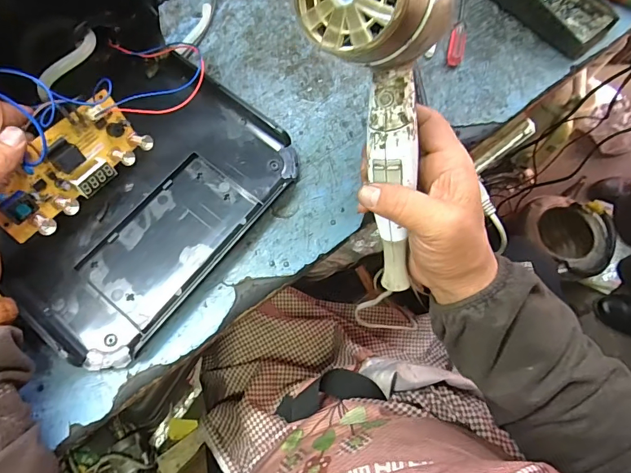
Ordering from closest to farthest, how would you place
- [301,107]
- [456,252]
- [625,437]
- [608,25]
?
[456,252] → [625,437] → [301,107] → [608,25]

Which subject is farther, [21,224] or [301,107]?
[301,107]

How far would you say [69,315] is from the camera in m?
0.330

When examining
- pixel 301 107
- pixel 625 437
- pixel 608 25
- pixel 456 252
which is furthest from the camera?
pixel 608 25

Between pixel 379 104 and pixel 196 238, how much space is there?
0.618ft

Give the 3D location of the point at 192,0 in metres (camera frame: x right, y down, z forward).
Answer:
(-0.140, -0.268, 0.449)

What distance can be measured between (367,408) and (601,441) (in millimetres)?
179

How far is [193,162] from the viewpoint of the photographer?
0.379 meters

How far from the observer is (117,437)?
101.2cm

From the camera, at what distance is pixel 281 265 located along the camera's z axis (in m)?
0.365

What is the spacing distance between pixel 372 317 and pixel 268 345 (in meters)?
0.184

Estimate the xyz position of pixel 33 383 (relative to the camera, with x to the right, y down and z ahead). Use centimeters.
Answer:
(-21.9, 11.4, 32.1)

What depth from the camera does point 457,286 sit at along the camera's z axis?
325 millimetres

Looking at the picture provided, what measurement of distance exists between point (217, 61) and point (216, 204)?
16.6cm

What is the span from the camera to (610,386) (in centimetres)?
33.8

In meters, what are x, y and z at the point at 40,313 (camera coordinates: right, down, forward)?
(-0.217, 0.061, 0.323)

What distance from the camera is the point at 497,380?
34.1 centimetres

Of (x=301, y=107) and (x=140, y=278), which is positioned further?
(x=301, y=107)

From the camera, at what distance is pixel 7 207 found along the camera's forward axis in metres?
0.288

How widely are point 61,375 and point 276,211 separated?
21.6 cm

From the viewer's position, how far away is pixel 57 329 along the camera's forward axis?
321mm

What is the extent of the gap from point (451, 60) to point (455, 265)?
0.253 m
